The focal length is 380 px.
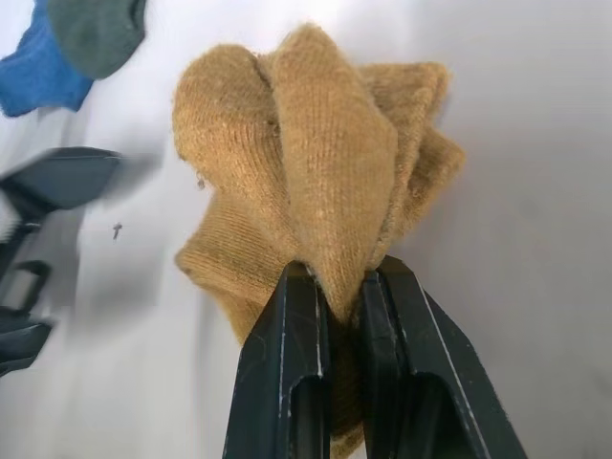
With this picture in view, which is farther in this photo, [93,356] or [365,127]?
[93,356]

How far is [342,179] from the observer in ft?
0.231

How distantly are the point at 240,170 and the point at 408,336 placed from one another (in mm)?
51

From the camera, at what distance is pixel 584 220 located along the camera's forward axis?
0.279ft

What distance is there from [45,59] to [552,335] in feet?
1.057

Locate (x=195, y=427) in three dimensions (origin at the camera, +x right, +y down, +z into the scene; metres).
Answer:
(-0.038, 0.072, 0.137)

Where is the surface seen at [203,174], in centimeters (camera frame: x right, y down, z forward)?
(-2.6, -1.4, 9.9)

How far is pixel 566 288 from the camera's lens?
83 millimetres

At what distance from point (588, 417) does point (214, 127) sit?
0.099 metres

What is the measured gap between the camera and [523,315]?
0.085 metres

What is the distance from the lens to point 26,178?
172 millimetres

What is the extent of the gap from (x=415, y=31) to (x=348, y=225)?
0.085 metres

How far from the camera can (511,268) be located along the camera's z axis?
88 millimetres

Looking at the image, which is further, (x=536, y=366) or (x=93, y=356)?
(x=93, y=356)

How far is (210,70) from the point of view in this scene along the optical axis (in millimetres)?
93

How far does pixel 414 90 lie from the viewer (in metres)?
0.087

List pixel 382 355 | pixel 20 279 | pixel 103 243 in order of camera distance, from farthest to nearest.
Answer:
pixel 103 243 → pixel 20 279 → pixel 382 355

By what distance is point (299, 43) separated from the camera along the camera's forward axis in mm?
78

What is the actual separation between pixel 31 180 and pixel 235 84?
138 mm

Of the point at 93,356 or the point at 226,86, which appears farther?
the point at 93,356

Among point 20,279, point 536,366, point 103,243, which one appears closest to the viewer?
point 536,366

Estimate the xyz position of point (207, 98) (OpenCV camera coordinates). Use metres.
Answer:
(-0.022, -0.031, 0.089)
